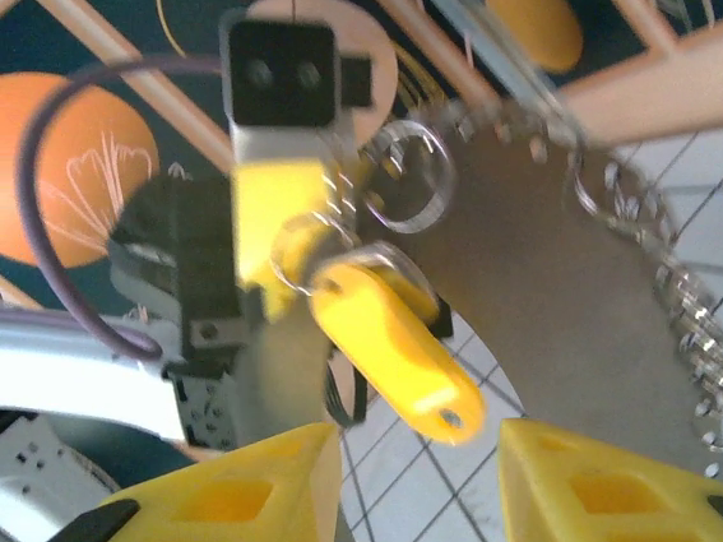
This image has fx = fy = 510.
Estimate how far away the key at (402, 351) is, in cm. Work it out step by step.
Actual size ≈ 1.8 cm
Opposite edges: (369, 381), (427, 329)
Apparent size = √((427 − 369)² + (381 − 329)²) = 78 px
Distance from the camera = focal length × actual size ÷ apparent size = 510 × 1.8 ÷ 78 = 11.8 cm
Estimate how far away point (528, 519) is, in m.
0.072
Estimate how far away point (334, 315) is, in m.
0.116
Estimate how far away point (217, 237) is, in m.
0.183
